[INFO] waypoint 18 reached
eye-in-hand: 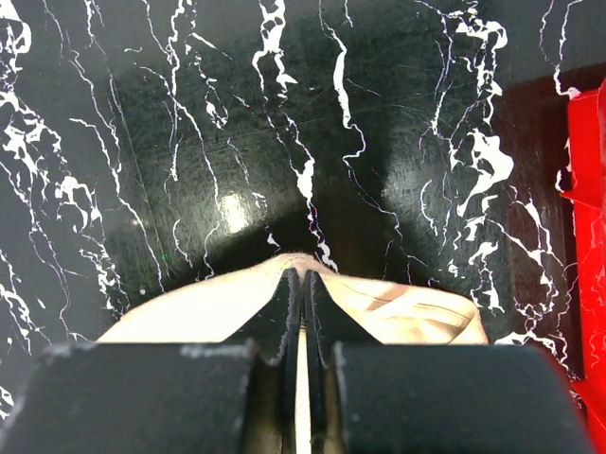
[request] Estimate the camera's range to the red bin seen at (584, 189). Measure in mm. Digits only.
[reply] 227
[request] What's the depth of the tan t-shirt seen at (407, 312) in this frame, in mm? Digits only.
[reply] 259
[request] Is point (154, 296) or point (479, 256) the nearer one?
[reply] point (479, 256)
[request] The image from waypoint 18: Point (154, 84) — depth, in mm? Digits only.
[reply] 262
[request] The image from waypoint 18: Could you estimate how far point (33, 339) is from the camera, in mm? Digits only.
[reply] 340
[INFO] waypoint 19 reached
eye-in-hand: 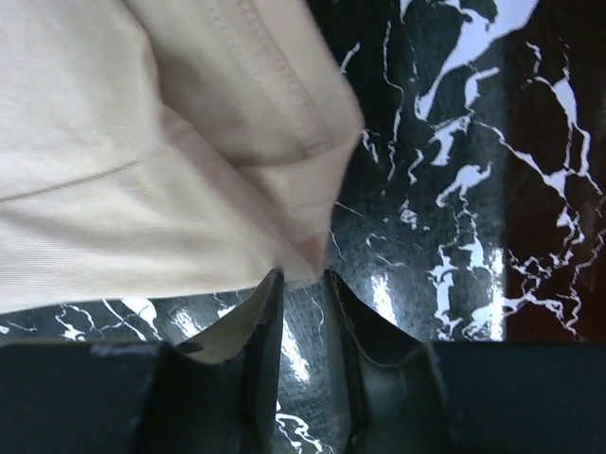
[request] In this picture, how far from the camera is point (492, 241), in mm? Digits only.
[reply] 156
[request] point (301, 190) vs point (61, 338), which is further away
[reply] point (61, 338)
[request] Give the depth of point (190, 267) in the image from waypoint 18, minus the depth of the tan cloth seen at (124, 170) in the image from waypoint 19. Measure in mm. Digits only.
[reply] 163
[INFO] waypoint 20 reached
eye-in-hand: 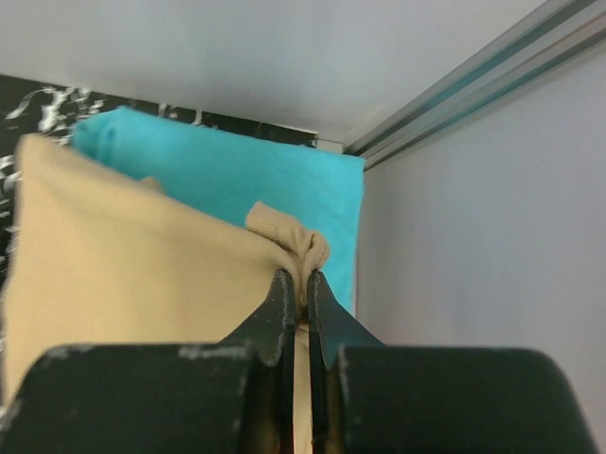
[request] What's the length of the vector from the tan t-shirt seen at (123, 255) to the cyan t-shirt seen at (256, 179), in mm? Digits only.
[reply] 128
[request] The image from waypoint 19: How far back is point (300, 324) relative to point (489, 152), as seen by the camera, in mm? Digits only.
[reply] 53
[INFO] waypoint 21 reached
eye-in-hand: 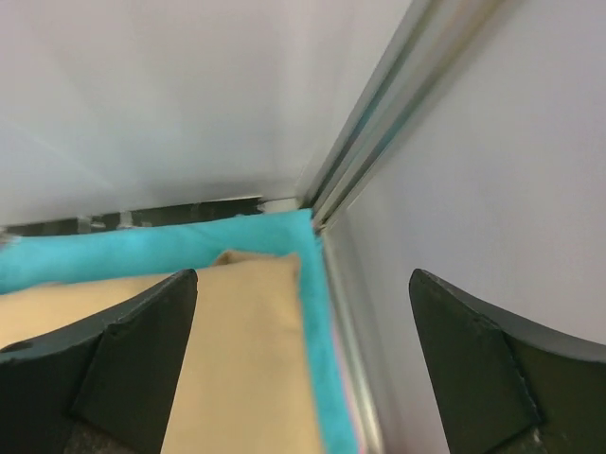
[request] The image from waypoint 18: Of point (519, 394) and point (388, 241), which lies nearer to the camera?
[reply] point (519, 394)
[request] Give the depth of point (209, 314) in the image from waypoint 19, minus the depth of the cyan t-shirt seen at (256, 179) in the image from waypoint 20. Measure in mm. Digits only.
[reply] -129
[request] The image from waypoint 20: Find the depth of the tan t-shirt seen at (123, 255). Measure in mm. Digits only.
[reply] 221
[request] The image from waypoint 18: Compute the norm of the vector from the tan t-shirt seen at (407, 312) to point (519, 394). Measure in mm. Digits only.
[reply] 237
